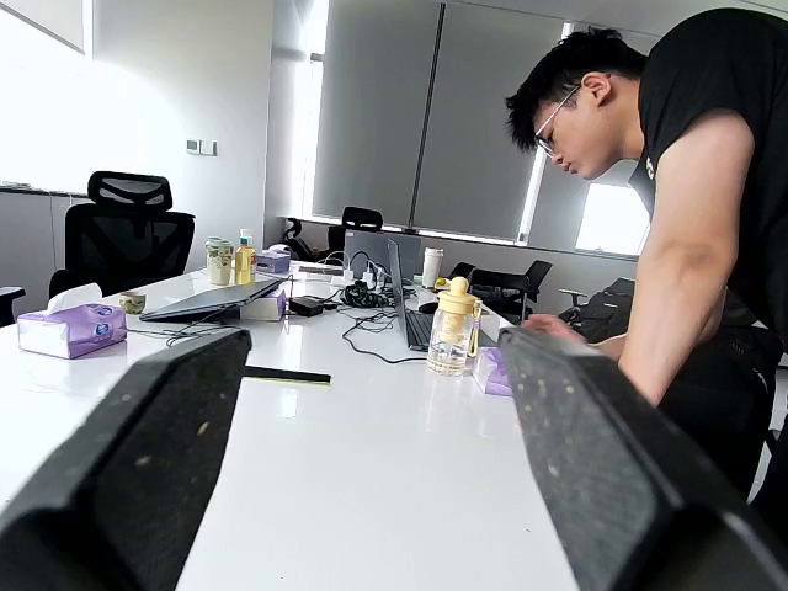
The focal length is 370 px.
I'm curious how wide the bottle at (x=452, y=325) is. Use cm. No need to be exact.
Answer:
7 cm
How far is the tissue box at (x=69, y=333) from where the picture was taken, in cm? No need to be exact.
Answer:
57 cm
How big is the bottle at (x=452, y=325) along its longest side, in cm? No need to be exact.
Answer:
19 cm
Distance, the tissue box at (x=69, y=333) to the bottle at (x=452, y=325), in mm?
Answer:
624 mm
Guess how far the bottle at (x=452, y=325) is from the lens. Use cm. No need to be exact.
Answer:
70 cm
